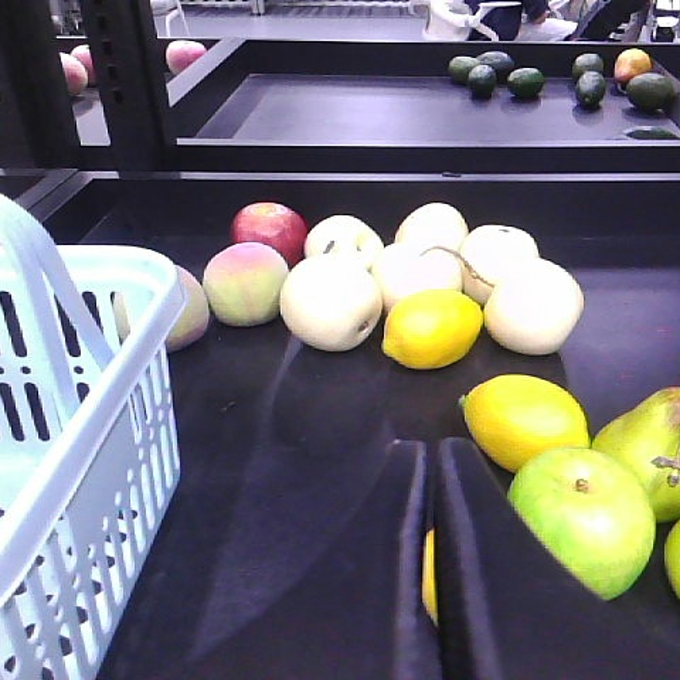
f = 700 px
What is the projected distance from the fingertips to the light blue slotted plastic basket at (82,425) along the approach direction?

14.8 centimeters

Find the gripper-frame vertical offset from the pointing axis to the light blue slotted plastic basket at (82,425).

7.0 centimeters down

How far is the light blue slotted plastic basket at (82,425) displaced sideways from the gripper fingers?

13.7 centimeters to the left

